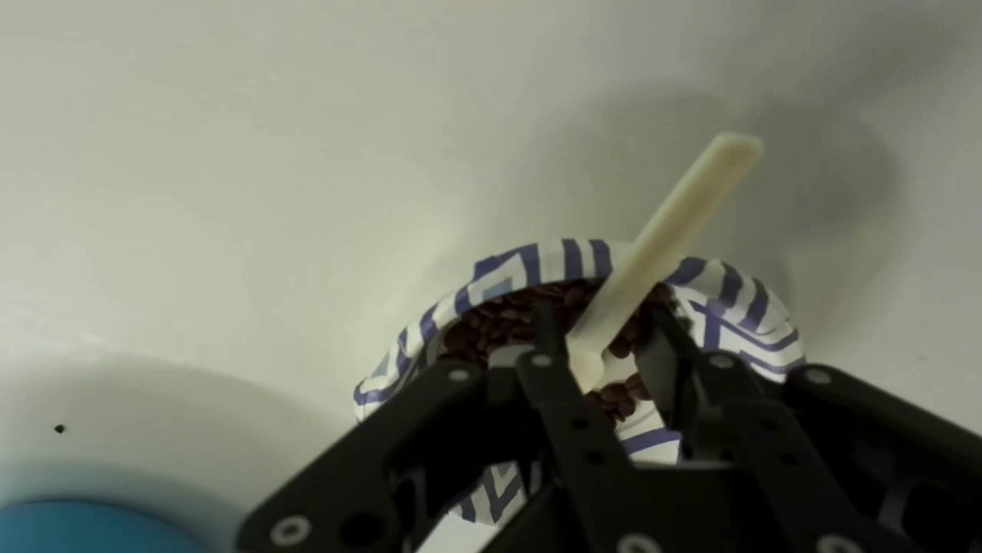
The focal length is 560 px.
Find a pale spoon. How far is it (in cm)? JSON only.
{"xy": [667, 231], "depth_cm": 14.8}
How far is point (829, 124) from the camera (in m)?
0.163
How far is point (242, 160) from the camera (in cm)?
16.7
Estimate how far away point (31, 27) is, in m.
0.143
